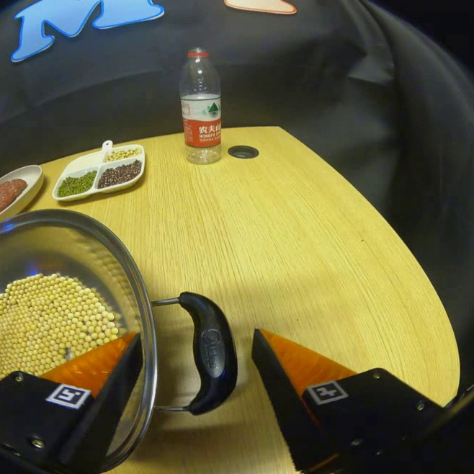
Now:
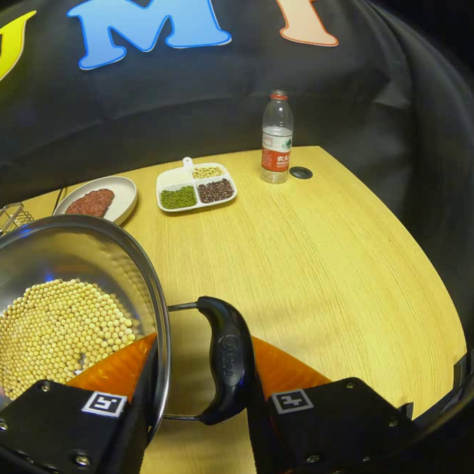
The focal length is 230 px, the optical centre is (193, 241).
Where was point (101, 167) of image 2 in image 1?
[24, 156]
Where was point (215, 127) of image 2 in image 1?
[143, 106]
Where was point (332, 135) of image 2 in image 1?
[295, 114]
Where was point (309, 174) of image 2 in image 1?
[254, 154]
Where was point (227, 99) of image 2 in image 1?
[157, 73]
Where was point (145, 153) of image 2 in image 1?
[68, 140]
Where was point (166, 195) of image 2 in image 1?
[68, 182]
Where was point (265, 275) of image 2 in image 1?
hidden
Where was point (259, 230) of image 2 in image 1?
[155, 222]
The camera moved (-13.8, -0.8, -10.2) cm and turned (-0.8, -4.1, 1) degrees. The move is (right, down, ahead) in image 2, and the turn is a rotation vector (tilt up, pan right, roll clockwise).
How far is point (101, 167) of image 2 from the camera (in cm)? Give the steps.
Same point in image 1: (24, 156)
Lens distortion: too large to triangulate
Depth by eye ≈ 56.0 cm
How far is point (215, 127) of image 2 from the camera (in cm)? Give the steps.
Same point in image 1: (143, 106)
Lens distortion: too large to triangulate
Depth by eye ≈ 51.1 cm
